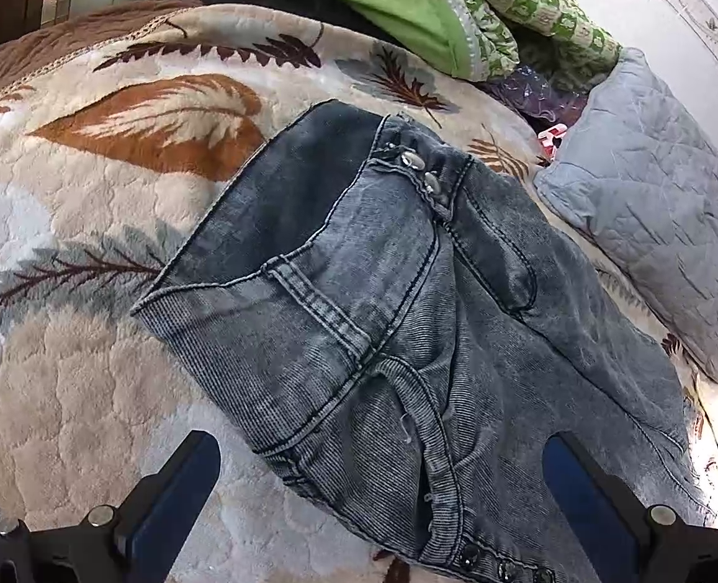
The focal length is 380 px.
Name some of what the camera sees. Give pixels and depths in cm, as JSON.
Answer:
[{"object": "grey quilted pillow", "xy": [666, 220], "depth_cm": 41.3}, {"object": "leaf-print blanket", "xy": [69, 283], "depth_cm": 13.6}]

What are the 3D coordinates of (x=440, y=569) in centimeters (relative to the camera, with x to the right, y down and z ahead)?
(3.2, 11.3, 12.3)

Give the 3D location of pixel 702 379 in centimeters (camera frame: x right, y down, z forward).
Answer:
(65.3, 15.0, 49.0)

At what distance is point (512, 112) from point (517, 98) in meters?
0.083

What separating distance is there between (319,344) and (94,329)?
0.100 m

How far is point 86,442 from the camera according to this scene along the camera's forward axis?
112 mm

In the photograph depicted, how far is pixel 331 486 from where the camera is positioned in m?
0.125

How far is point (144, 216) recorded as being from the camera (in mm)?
171

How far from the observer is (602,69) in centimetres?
48.9

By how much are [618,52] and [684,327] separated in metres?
0.492

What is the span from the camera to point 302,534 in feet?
0.431

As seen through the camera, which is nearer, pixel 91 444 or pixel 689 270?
pixel 91 444

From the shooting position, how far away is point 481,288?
0.778 ft

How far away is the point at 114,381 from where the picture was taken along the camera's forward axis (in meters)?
0.129

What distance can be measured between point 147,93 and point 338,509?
0.266 meters

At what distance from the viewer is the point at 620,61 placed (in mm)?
458

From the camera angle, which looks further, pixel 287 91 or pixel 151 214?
pixel 287 91

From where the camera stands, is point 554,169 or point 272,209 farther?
point 554,169
